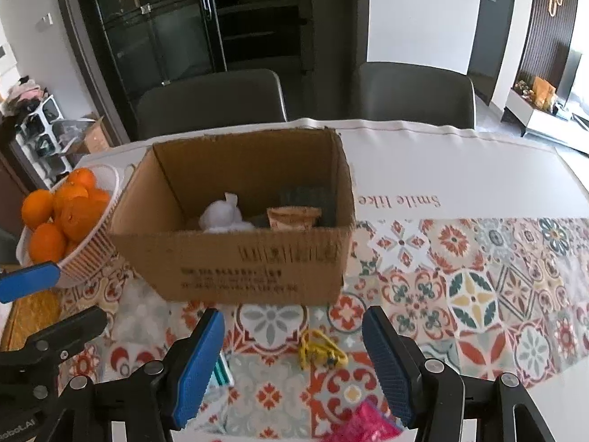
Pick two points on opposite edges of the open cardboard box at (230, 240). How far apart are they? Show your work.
Actual size ≈ 20.4 cm
Edges: (230, 304), (232, 133)
Size in the image = √((232 − 230)² + (304 − 133)²) = 171 px
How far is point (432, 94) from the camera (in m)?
0.585
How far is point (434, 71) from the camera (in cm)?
55.8
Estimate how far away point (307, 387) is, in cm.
27.4
